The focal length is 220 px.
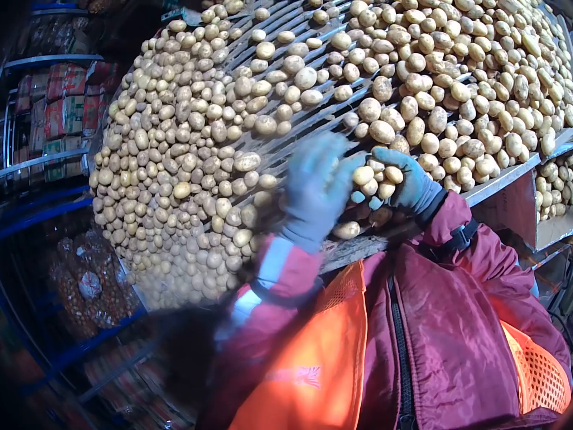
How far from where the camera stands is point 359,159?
324 mm

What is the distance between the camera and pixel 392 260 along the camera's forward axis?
1.200 feet

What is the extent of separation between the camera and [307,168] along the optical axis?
29.6cm

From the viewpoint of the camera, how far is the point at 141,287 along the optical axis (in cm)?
84.2

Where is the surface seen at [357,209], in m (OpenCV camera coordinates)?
(0.160, -0.011, 0.482)

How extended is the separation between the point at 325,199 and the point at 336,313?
15.1 centimetres

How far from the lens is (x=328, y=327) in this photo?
0.225 metres

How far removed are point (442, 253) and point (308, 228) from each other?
0.239 meters

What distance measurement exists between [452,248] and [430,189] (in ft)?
0.350

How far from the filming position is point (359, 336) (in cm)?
18.0

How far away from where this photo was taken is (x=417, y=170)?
0.297 metres

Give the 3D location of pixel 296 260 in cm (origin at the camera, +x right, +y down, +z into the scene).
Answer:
(1.3, 6.5, 30.6)

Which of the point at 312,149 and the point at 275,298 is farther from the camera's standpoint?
the point at 275,298

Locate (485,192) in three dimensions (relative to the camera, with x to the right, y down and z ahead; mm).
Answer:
(421, -44, 323)

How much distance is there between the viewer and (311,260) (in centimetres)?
31.6

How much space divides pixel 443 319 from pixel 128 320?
231.7 cm

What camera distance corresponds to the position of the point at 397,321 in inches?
6.63

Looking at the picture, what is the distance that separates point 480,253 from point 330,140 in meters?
0.293

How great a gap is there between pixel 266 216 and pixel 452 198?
42.5 cm
